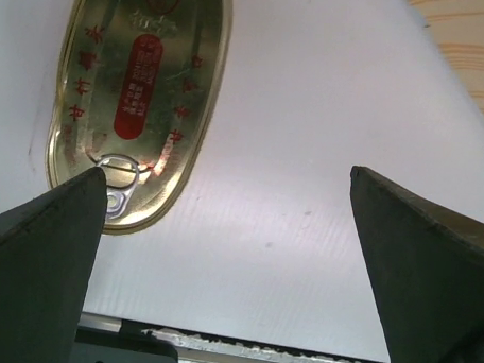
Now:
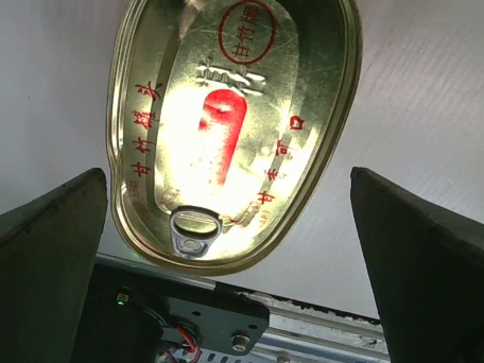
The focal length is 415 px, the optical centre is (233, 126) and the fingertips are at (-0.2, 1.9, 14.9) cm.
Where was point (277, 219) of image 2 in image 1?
[183, 165]
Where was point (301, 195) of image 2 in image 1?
[197, 139]
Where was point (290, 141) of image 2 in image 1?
[192, 79]
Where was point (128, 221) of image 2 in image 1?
[57, 173]
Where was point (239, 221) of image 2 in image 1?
[154, 167]
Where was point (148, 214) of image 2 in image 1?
[75, 165]
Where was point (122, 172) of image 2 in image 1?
[61, 115]
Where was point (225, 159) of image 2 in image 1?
[146, 96]
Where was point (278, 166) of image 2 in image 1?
[185, 103]
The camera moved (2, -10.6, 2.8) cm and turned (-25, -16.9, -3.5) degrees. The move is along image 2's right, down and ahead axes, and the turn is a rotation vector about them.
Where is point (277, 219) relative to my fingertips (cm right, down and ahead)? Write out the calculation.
Same point in image 1: (183, 165)
Lens distortion: small
With the camera's turn undone = (183, 165) rotated by (25, 16.9, 3.5) degrees = (313, -23)
Parallax in y = -23 - 219 = -242 px
Pixels from centre = -23 - 126 = -149 px
Depth = (focal length * move down - pixels from centre * move ahead) / parallax = (415 * (-10.6) - (-149) * 2.8) / (-242) = (-4399 - (-417.2)) / (-242) = -3981.8 / (-242) = 16.5 cm
Right of the camera = (x - centre x) * depth / focal length = (277 - 233) * 16.5 / 415 = 1.7 cm
Down from the camera = (y - centre y) * depth / focal length = (219 - 126) * 16.5 / 415 = 3.7 cm
From the fingertips = (right, down, depth) - fingertips = (1.7, 3.7, 16.5) - (-0.2, 1.9, 14.9) = (1.9, 1.8, 1.6) cm
Would closing now pinch that exact spot? no
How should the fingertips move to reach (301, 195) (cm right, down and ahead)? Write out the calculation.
Same point in image 1: (197, 139)
Lens distortion: small
With the camera's turn undone = (197, 139) rotated by (25, 16.9, 3.5) degrees = (330, -53)
Parallax in y = -53 - 195 = -248 px
Pixels from centre = -53 - 126 = -179 px
Depth = (focal length * move down - pixels from centre * move ahead) / parallax = (415 * (-10.6) - (-179) * 2.8) / (-248) = (-4399 - (-501.2)) / (-248) = -3897.8 / (-248) = 15.7 cm
Right of the camera = (x - centre x) * depth / focal length = (301 - 233) * 15.7 / 415 = 2.6 cm
Down from the camera = (y - centre y) * depth / focal length = (195 - 126) * 15.7 / 415 = 2.6 cm
From the fingertips = (right, down, depth) - fingertips = (2.6, 2.6, 15.7) - (-0.2, 1.9, 14.9) = (2.8, 0.7, 0.8) cm
Would closing now pinch that exact spot? maybe
